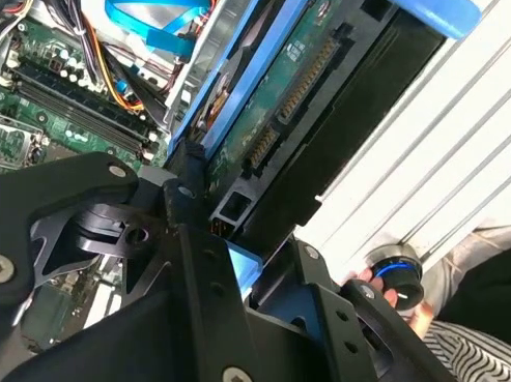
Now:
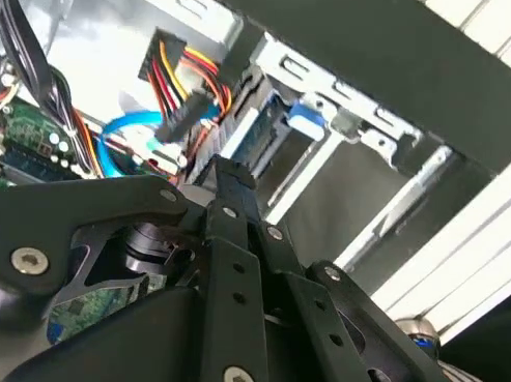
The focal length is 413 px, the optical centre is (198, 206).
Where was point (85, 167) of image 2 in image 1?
[94, 75]
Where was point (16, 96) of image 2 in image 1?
[30, 14]
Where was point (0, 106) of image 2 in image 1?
[16, 21]
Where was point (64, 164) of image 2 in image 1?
[73, 78]
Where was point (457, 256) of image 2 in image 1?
[435, 178]
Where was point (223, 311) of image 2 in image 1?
on the gripper
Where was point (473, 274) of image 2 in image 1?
[450, 197]
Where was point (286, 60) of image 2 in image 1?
out of view
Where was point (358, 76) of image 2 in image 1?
out of view
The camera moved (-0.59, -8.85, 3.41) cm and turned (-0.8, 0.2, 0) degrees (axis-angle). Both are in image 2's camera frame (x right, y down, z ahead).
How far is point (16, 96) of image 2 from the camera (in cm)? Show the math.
Same point in image 1: (30, 14)
Lens distortion: small
Corrected for the turn = (30, 14) rotated by (0.8, -0.2, 0) degrees = (27, 7)
Shift in y = 7 − 96 = -89 px
Pixels from centre = 7 − 206 = -199 px
Depth = (focal length × move down − pixels from centre × move ahead) / shift = (413 × (-8.85) − (-199) × 3.41) / (-89) = (-3655.05 − (-678.59)) / (-89) = -2976.46 / (-89) = 33.4 cm
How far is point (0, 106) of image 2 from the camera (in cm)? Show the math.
Same point in image 1: (16, 21)
Lens distortion: small
Corrected for the turn = (16, 21) rotated by (0.8, -0.2, 0) degrees = (13, 14)
Shift in y = 14 − 106 = -92 px
Pixels from centre = 14 − 206 = -192 px
Depth = (focal length × move down − pixels from centre × move ahead) / shift = (413 × (-8.85) − (-192) × 3.41) / (-92) = (-3655.05 − (-654.72)) / (-92) = -3000.33 / (-92) = 32.6 cm
